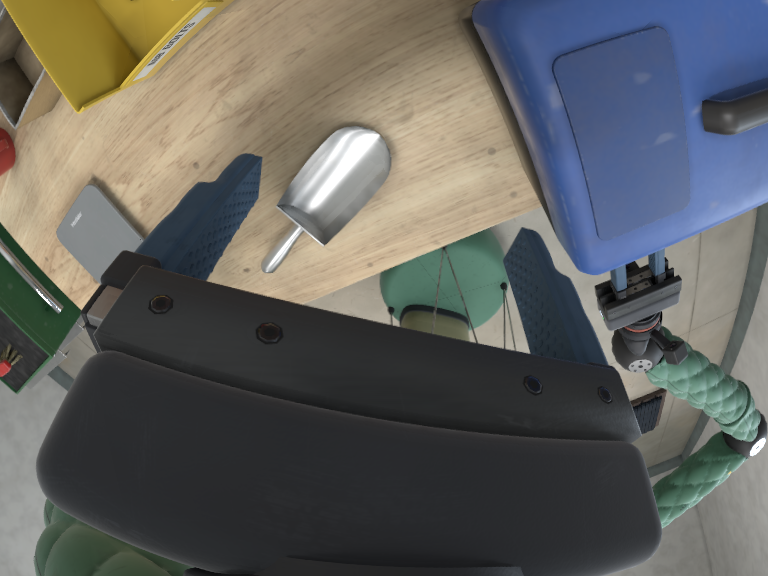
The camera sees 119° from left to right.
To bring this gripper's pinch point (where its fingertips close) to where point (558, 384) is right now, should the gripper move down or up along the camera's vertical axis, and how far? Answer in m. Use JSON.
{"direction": "down", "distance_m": 0.052}

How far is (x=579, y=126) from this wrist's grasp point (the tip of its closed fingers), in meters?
0.121

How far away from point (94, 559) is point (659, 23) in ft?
1.148

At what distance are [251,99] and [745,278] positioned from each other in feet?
8.741

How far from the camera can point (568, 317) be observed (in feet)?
0.362

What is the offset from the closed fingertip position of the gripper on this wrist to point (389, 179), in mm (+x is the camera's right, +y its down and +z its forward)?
(3, -87, 245)

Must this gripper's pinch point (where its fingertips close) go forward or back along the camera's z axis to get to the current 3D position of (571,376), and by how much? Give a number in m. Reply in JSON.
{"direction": "back", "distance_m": 0.078}

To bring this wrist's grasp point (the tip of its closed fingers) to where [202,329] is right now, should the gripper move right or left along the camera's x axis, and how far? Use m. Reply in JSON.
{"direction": "left", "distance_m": 0.033}

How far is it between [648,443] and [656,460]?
911mm

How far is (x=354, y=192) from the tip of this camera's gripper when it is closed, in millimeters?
255

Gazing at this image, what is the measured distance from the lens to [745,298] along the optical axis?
1560 mm

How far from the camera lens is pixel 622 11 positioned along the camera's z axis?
0.410 feet

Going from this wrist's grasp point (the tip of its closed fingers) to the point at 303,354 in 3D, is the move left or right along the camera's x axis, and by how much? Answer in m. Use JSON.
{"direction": "left", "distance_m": 0.016}

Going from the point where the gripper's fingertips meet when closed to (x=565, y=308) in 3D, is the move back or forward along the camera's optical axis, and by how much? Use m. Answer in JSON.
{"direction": "back", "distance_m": 0.036}

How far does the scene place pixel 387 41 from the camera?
29.4 centimetres

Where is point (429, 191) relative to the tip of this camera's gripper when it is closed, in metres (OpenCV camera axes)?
(0.048, -0.075, 0.252)

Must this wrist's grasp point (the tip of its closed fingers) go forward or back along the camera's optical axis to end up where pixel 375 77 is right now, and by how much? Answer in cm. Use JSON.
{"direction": "forward", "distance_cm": 17.0}

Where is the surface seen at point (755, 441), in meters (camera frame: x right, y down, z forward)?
(0.791, 0.327, 0.449)

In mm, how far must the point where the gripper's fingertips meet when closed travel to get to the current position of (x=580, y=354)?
92

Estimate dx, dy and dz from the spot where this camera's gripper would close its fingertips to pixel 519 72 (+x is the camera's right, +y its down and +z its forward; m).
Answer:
(0.068, -0.082, 0.014)
